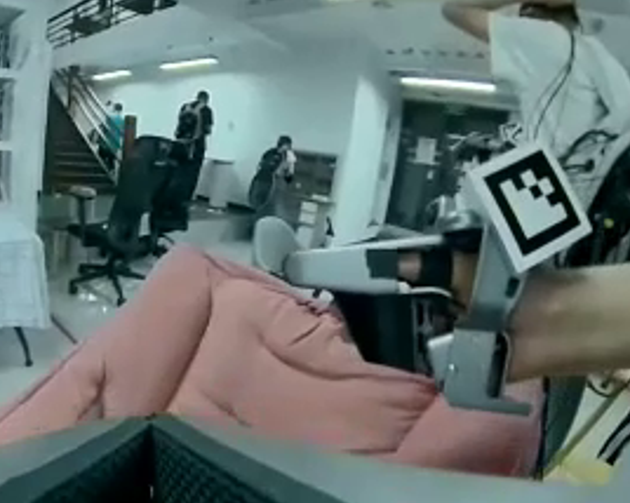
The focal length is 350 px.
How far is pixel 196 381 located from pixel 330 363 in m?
0.228

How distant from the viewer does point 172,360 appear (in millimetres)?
555

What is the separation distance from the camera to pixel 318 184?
189.63 inches

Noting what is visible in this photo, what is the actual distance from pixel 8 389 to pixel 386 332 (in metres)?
1.541

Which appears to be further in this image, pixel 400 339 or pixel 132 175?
pixel 132 175

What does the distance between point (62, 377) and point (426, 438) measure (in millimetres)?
539

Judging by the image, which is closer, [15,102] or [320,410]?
[320,410]

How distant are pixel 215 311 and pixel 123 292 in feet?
6.327

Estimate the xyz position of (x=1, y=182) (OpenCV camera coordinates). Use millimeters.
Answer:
(-2088, -515, 1756)

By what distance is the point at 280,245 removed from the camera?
167.5cm

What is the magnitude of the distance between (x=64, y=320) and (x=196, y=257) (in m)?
1.584

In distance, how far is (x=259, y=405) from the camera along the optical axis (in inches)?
19.83

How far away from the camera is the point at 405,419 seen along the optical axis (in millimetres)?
464

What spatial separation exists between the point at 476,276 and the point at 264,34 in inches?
187.90

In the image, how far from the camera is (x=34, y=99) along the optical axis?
1.757m

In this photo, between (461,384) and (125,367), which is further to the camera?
(125,367)

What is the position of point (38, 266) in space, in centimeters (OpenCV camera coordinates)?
(-104.1, 6.3, 108.2)

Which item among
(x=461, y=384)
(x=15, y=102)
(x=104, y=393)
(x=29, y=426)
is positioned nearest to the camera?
(x=461, y=384)

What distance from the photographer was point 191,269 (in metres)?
0.616

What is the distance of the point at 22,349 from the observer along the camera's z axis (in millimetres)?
1267

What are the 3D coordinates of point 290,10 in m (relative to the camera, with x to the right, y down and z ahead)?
(-0.070, -2.525, 3.480)

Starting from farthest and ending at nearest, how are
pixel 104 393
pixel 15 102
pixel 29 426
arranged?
pixel 15 102 → pixel 104 393 → pixel 29 426

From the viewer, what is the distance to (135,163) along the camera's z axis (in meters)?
1.867
